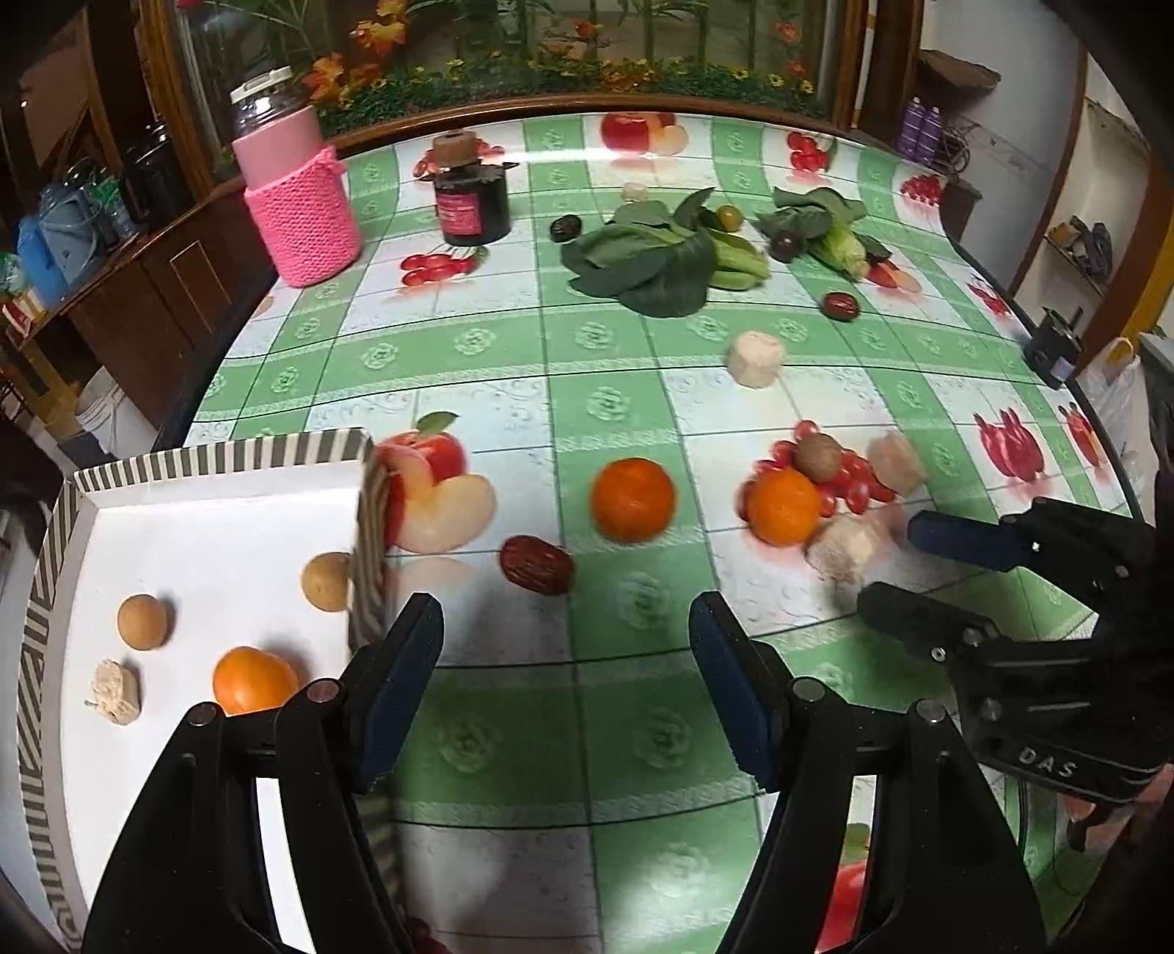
To fit around the date, the fingers should spread two centimetres.
At full length, the date measures close to three centimetres.
